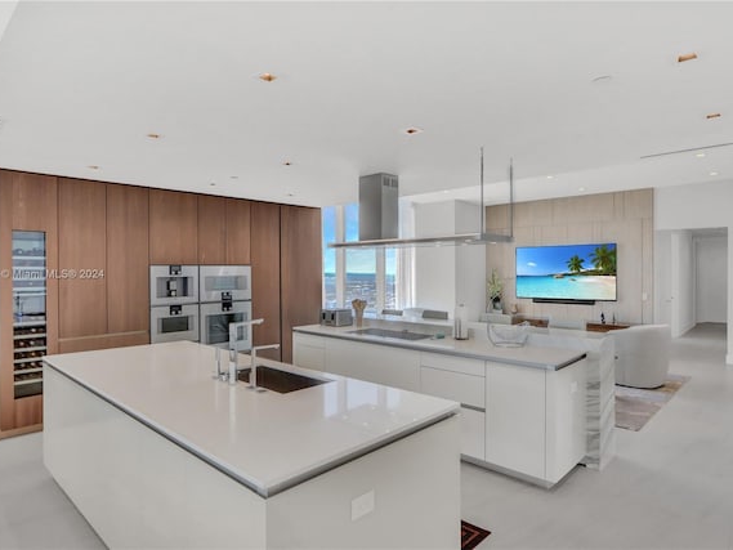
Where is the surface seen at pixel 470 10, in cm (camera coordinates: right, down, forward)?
(35, -90, 157)

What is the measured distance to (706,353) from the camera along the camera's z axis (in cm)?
761

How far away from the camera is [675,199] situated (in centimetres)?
746

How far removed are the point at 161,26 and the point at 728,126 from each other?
3318mm

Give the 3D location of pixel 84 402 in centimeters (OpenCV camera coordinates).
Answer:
(-158, 71, 252)

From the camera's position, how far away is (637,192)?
7.87m

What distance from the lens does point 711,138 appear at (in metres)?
3.23

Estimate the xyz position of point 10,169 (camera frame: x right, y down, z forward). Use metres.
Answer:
(-3.07, -0.91, 3.86)

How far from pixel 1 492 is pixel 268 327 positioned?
10.7ft

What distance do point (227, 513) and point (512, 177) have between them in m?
3.61

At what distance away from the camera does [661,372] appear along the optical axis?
556 cm

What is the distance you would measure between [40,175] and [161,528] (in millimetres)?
3633

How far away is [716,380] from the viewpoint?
5870 millimetres

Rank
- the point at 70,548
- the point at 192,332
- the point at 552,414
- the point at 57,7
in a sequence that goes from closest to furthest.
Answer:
the point at 57,7 → the point at 70,548 → the point at 552,414 → the point at 192,332

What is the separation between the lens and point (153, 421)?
1822 mm

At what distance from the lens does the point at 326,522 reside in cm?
149

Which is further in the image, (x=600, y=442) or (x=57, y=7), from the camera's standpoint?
(x=600, y=442)

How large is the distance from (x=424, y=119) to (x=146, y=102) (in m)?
1.53

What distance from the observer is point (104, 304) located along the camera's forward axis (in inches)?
175

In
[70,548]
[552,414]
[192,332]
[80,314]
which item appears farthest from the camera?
[192,332]

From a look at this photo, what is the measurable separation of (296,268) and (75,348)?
9.21 ft

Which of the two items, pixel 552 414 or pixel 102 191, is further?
pixel 102 191

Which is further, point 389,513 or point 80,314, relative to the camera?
point 80,314
